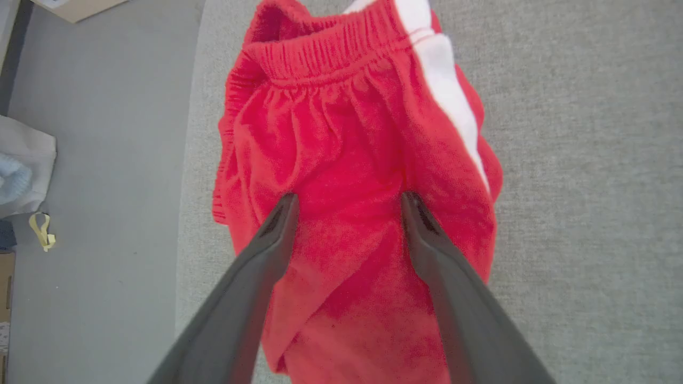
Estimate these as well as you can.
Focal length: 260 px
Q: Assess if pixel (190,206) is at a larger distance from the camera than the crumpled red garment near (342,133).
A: yep
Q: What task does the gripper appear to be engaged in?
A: Handling a garment
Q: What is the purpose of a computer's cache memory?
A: Cache memory stores frequently used data so that the processor can access it quickly.
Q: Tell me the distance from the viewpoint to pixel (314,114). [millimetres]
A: 106 millimetres
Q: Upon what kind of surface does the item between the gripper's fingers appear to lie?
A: It appears to lie on a flat grey surface with a fabric-like texture.
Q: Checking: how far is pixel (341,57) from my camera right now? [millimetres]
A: 97 millimetres
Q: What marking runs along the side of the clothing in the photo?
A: A white stripe runs along its side.
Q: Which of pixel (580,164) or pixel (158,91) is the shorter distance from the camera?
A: pixel (580,164)
